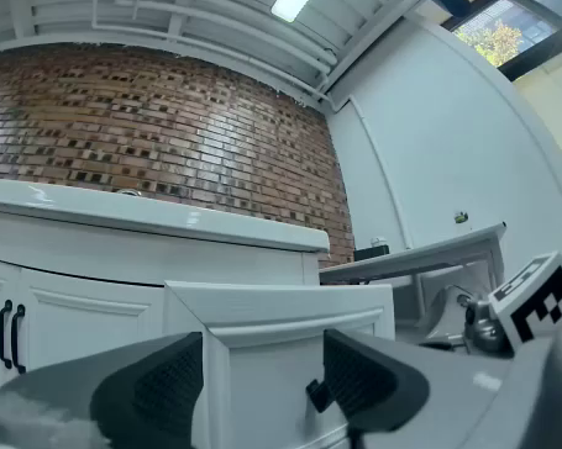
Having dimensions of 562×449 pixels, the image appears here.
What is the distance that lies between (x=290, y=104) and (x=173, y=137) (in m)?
1.07

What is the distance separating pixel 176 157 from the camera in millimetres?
806

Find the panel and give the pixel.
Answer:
[268, 411]

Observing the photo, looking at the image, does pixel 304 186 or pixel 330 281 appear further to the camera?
pixel 304 186

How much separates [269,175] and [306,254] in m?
0.73

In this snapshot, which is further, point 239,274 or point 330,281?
point 330,281

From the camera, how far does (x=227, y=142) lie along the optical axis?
998 millimetres

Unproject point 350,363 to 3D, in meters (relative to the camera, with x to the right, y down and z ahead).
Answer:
(0.030, 0.056, 0.064)

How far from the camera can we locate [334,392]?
7.0 centimetres

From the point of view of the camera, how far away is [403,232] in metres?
1.07

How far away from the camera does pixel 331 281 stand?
0.78 meters

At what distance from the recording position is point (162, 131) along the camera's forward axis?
2.640 feet

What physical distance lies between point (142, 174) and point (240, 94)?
94.6 cm

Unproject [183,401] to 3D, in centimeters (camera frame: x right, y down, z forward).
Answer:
(-4.1, 7.8, 5.5)

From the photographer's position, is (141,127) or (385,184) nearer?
(141,127)

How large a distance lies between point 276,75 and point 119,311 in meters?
1.93

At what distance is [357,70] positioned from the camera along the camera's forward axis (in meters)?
1.37

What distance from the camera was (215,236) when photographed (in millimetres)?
332
